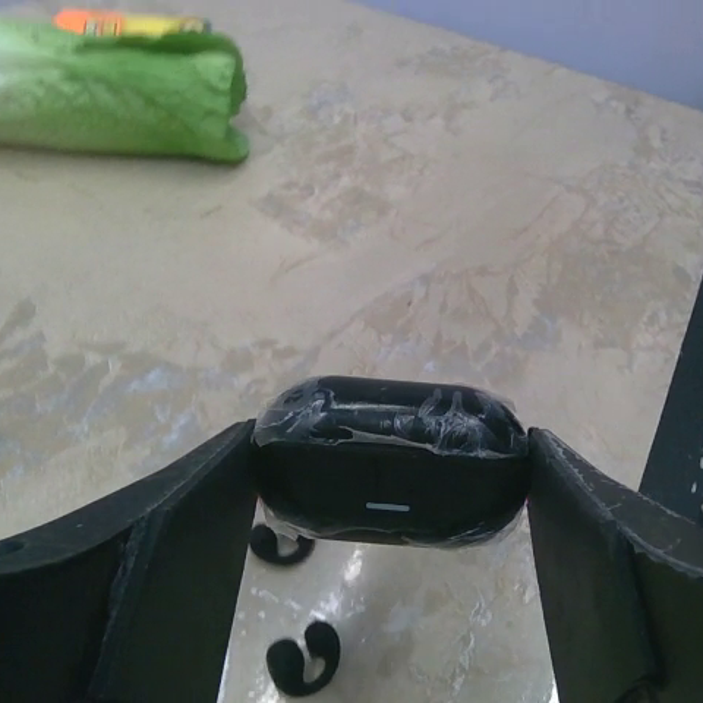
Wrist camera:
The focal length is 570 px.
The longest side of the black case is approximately 64 mm.
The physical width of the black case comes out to 38 mm.
